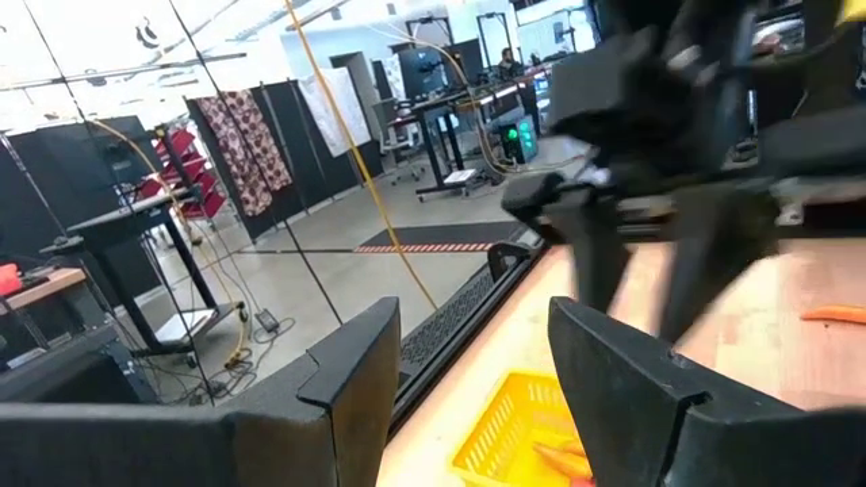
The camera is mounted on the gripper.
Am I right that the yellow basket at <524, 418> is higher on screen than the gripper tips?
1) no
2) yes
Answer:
1
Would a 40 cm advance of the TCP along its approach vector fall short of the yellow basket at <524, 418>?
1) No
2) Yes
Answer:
1
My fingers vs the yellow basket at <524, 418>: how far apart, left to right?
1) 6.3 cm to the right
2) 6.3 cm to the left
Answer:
1
